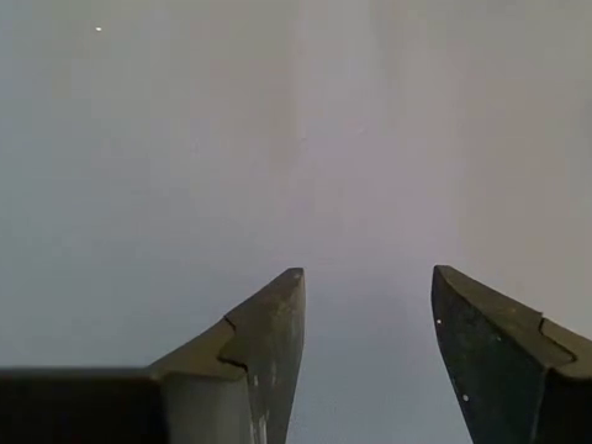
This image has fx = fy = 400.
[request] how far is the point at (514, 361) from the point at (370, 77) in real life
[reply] 5.1 inches.
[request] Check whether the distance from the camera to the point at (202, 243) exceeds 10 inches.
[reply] No.
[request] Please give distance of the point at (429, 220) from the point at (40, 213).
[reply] 5.4 inches.
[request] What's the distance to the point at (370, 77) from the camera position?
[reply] 6.4 inches.
